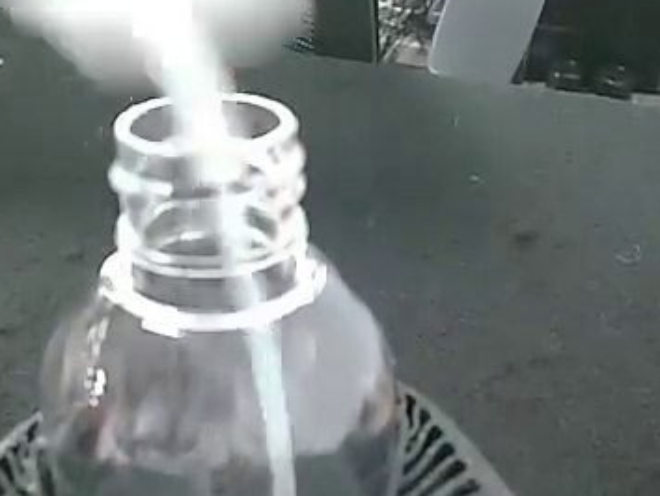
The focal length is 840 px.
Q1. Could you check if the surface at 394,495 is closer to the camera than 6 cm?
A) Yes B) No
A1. B

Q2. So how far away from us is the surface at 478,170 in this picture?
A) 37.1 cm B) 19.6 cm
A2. A

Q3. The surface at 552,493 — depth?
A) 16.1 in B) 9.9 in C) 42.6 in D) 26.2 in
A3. B

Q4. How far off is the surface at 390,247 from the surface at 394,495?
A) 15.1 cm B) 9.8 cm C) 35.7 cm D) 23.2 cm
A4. D

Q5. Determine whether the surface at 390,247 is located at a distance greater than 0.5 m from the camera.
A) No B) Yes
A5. A

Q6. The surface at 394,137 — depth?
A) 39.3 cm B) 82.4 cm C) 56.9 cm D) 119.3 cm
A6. A

